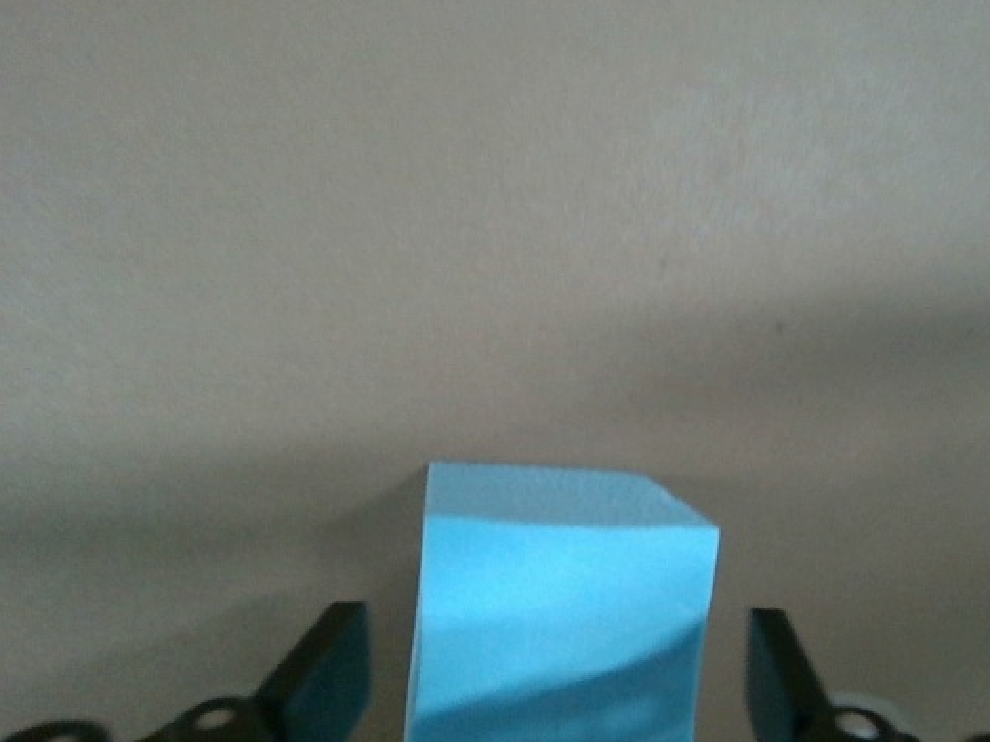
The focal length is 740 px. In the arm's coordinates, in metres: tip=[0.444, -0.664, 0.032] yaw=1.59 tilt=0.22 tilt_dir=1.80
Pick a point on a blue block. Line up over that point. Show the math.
Blue block: pixel (563, 609)
Going straight down, the gripper lands at: (558, 659)
Gap right in the image ~ -0.003 m
Gap up in the image ~ 0.020 m
Image right, in the arm's axes = (cos(yaw), sin(yaw)) = (cos(1.59), sin(1.59)) = (-0.019, 1.000)
Image up, in the arm's axes = (-sin(yaw), cos(yaw)) = (-1.000, -0.019)
Move = gap right * image right + gap up * image up = -0.003 * (-0.019, 1.000) + 0.020 * (-1.000, -0.019) = (-0.020, -0.003) m
Target = tip + move = (0.444, -0.664) + (-0.020, -0.003) = (0.424, -0.667) m
Distance to move = sqrt((-0.020)**2 + (-0.003)**2) = 0.02022 m
Lined up to begin with (within 0.02 m)? 0.02022 >= 0.02, so no
